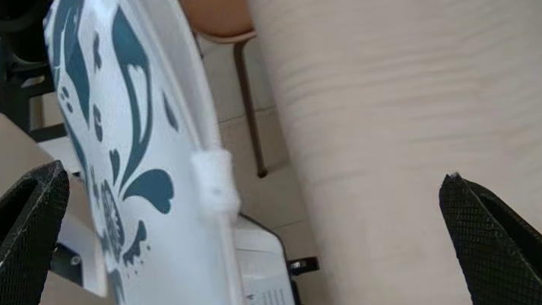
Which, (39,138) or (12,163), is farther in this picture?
(39,138)

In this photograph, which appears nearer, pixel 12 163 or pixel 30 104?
pixel 12 163

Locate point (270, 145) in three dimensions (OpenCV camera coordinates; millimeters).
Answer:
(-6, -16, 1315)

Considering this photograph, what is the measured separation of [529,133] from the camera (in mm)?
337

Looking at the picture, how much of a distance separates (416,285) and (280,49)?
0.21 meters

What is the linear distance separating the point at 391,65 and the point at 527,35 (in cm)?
9.5

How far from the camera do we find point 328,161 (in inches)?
13.67

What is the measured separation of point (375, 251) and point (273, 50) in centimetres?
18.6

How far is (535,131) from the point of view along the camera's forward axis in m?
0.34

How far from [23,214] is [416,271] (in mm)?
257

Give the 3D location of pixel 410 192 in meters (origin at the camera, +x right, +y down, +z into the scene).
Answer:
(0.089, 0.026, 0.328)

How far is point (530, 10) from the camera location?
38.8cm

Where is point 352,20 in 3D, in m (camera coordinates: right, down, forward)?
(0.062, -0.102, 0.405)

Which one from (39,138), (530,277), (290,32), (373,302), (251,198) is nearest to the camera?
(530,277)

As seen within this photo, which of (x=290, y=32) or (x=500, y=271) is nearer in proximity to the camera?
(x=500, y=271)

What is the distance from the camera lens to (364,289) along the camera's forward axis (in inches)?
11.83

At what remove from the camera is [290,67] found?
1.294 ft

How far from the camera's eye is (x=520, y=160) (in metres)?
0.33

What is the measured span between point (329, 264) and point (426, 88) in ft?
0.48

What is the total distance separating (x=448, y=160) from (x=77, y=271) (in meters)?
0.40

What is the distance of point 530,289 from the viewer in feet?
0.29

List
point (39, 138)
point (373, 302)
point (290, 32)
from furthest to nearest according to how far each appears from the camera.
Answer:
point (39, 138)
point (290, 32)
point (373, 302)

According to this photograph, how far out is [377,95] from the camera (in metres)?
0.37
